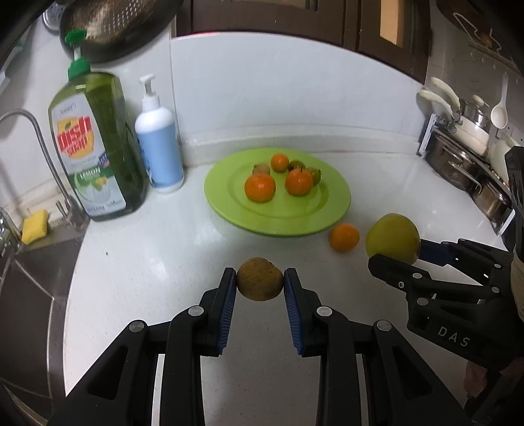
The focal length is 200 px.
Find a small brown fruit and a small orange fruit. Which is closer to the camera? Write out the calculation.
Small brown fruit: at (259, 283), depth ≈ 10.8 cm
Small orange fruit: at (343, 236), depth ≈ 21.3 cm
Comparison: 10.8 < 21.3
Closer: small brown fruit
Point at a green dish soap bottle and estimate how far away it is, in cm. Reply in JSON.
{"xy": [98, 146], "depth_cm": 17.7}
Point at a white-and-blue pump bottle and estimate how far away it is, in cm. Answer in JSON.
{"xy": [159, 145], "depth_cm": 23.8}
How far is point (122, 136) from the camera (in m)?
0.207
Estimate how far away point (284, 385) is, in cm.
12.7
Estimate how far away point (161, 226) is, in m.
0.251
